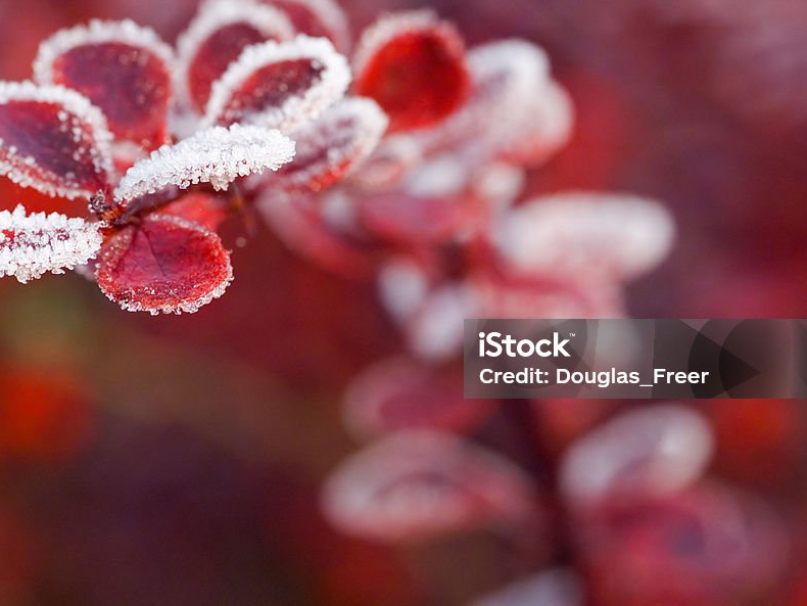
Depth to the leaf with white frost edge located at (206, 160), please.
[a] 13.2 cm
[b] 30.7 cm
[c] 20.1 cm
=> a
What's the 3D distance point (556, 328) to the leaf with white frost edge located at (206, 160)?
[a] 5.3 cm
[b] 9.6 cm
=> b
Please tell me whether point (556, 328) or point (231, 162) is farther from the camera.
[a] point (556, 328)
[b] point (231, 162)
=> a
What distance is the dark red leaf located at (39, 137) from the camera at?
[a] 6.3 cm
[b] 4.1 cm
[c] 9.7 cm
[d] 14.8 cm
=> d
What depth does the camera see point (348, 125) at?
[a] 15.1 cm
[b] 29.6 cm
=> a
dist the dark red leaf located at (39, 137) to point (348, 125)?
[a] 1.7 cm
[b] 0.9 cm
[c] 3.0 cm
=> c
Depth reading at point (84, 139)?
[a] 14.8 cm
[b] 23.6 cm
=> a
